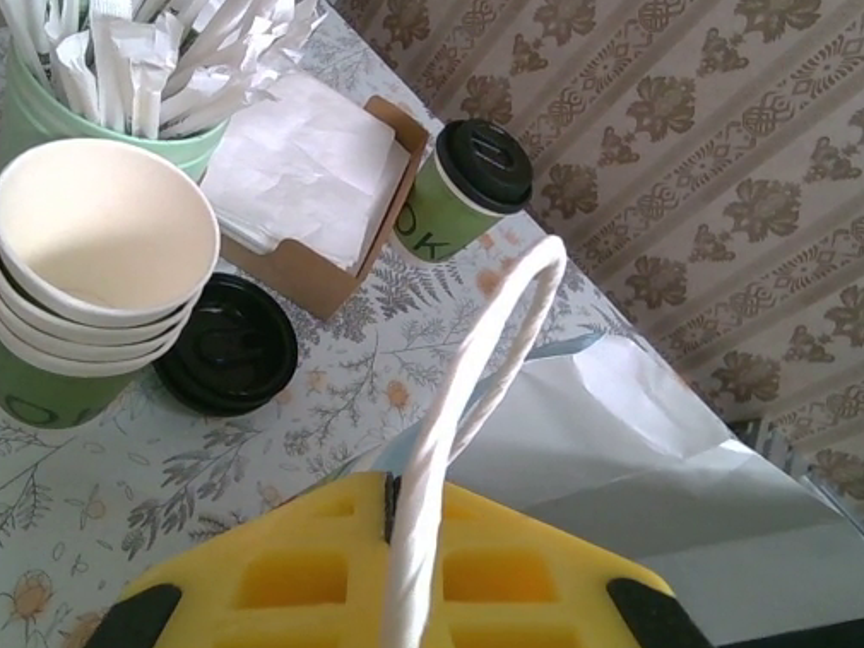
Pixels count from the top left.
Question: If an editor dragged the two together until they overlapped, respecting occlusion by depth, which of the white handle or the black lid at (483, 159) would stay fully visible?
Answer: The white handle.

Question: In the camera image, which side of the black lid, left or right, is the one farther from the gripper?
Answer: Right.

